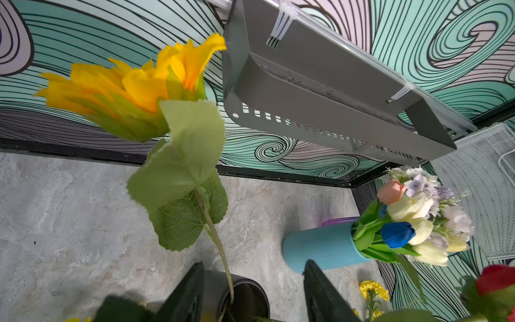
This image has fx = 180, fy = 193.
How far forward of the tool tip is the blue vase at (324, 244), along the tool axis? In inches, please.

Roughly 8.4 in

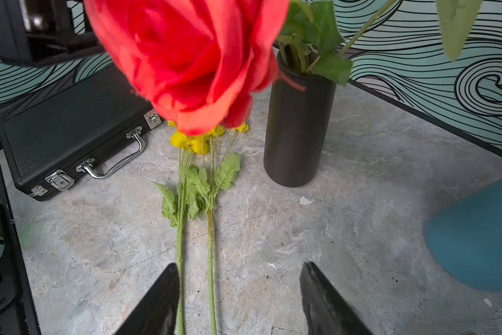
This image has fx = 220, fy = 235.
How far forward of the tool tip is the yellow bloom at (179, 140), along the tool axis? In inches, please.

Roughly 13.1 in

